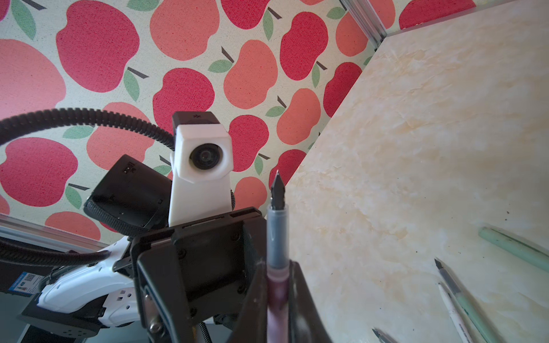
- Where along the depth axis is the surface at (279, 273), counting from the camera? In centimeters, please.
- Somewhere near 8.5 centimeters.
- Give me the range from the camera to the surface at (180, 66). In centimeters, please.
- The depth is 50.7 centimeters.
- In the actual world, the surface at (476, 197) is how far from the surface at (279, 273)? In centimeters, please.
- roughly 32.5 centimeters
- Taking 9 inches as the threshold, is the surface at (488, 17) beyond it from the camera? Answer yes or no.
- Yes
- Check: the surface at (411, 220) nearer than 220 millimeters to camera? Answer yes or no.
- No
